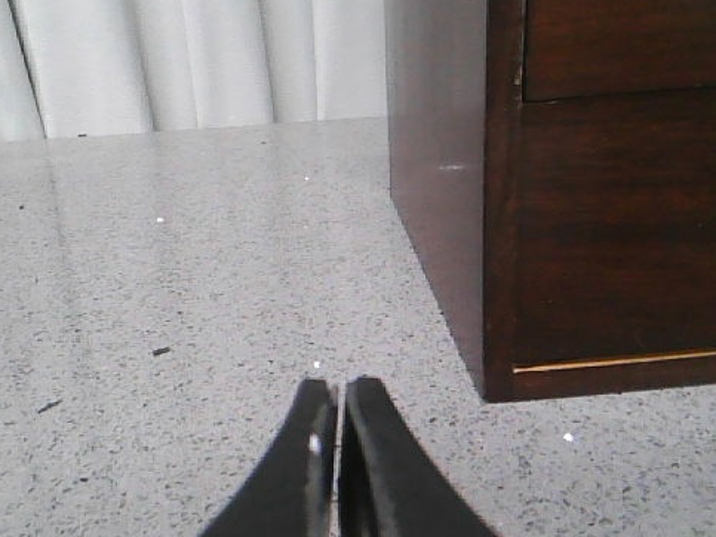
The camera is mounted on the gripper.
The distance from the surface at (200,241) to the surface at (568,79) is 29.2 cm.
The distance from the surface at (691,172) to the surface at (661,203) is 1.4 cm.
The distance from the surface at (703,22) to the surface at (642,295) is 9.8 cm.
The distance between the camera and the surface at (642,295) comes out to 27.6 cm.
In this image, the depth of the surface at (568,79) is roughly 24.0 cm.
